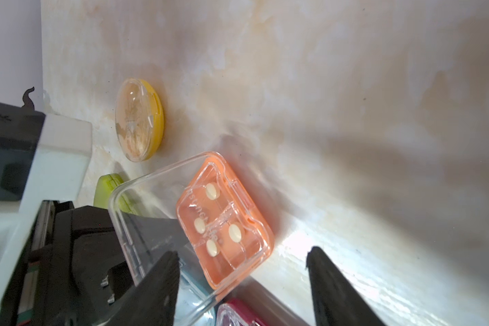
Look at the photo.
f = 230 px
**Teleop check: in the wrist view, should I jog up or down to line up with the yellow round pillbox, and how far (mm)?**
Up 2 millimetres

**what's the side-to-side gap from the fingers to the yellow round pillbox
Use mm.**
Left 100 millimetres

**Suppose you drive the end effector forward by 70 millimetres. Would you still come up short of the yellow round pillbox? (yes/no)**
Yes

